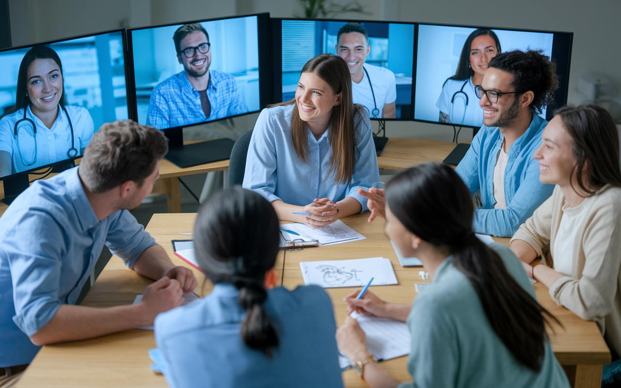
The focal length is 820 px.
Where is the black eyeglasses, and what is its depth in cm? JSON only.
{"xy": [490, 93], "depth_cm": 282.6}
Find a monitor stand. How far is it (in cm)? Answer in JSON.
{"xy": [195, 150], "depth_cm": 355.1}
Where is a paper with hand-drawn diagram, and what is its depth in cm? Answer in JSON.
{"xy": [348, 272], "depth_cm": 234.3}
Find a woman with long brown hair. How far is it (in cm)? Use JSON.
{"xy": [458, 299], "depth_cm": 185.7}
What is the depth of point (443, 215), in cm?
188.5
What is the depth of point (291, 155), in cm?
285.6
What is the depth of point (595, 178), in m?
2.234
